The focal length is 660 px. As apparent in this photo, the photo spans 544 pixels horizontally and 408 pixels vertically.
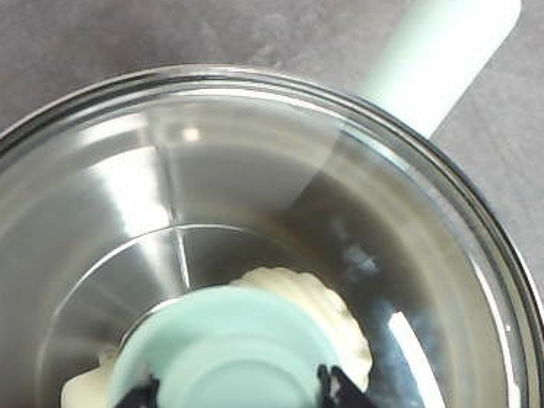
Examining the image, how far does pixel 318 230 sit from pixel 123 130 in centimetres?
5.8

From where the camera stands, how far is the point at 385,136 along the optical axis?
0.538ft

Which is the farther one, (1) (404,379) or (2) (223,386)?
(1) (404,379)

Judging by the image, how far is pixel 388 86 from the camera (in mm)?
211

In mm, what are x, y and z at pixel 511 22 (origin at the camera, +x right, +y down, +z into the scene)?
(78, -59, 225)

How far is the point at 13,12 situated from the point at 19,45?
1.7cm

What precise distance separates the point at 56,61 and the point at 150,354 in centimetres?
23.2

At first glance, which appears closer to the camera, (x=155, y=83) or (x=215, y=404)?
(x=215, y=404)

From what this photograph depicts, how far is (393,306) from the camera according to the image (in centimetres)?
17.5

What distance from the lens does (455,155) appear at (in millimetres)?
337

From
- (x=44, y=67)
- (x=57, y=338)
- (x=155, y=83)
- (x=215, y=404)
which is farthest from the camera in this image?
(x=44, y=67)

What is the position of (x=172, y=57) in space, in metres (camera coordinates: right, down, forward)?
(-0.048, -0.071, 0.322)

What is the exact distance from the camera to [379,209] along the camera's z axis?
171mm

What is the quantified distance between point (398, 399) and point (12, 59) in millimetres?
239

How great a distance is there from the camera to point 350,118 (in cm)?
16.3

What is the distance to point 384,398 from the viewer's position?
17.7cm

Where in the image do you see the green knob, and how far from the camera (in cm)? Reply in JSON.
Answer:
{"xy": [238, 407], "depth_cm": 10.5}

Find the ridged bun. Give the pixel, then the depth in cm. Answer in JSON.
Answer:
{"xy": [325, 308], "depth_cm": 18.0}

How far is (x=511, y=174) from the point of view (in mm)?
339
